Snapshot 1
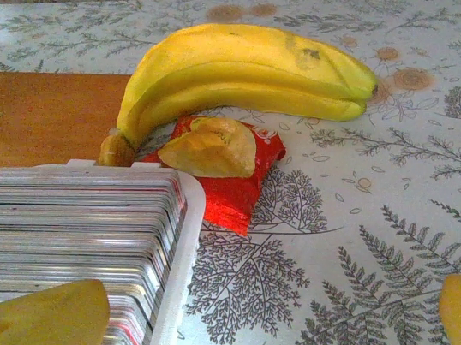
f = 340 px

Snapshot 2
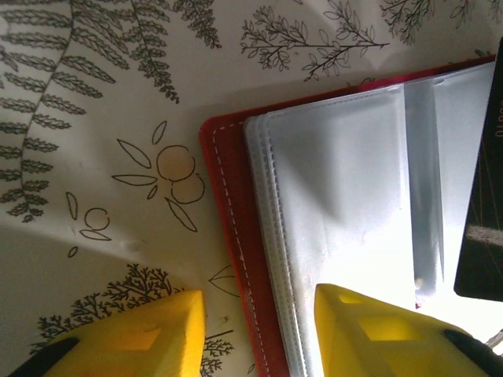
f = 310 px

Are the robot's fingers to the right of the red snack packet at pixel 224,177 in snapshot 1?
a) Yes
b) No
a)

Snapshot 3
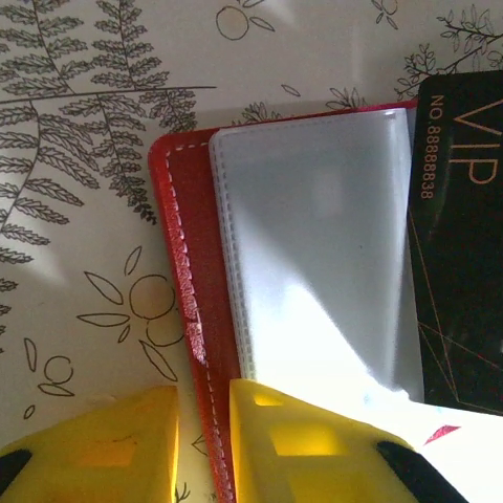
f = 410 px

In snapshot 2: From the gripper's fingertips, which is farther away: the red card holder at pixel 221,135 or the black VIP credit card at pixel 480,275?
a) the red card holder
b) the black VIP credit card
b)

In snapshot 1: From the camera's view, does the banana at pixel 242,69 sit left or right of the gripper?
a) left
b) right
a)

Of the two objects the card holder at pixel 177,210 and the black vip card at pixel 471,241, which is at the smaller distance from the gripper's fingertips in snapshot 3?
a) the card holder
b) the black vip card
a)

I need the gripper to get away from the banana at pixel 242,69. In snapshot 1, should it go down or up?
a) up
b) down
b)

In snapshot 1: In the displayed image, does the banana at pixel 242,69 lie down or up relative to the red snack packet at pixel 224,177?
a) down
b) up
b)

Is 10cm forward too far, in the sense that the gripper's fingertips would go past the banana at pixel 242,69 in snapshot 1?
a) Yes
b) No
b)

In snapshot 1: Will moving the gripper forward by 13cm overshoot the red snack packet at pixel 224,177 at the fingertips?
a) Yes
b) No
a)

